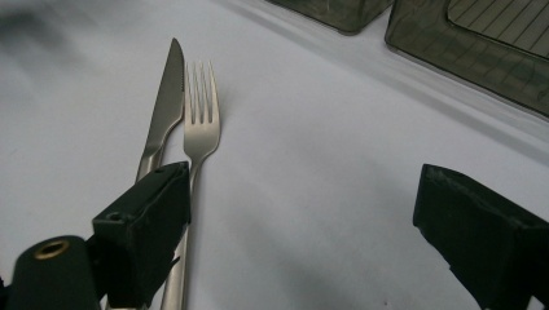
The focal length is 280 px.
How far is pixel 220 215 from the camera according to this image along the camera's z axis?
14.8 cm

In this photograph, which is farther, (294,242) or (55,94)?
(55,94)

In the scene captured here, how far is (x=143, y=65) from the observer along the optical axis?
22.6 centimetres

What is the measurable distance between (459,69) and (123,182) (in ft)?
0.710

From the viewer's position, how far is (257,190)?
154 mm

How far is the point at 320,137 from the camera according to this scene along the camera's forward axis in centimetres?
16.8

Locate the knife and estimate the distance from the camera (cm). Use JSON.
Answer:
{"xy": [166, 110], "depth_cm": 19.1}

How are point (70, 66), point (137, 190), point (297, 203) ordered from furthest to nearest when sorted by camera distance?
point (70, 66) > point (297, 203) > point (137, 190)

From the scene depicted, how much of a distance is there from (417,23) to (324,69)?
0.207 feet

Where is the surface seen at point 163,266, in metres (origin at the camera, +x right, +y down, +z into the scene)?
(-0.030, 0.030, 0.075)

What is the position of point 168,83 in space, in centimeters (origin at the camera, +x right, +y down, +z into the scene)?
(-7.8, -5.3, 20.8)

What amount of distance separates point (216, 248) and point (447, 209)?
102 millimetres

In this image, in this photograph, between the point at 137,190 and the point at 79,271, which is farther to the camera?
the point at 137,190

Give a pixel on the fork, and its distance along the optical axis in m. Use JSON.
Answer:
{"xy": [200, 129], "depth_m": 0.180}

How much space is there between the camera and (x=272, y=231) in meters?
0.140

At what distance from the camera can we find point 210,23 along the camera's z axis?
0.810ft

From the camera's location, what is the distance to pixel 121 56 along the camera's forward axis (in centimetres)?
23.7

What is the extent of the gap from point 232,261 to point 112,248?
0.080 m

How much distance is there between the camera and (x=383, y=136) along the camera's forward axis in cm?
16.3
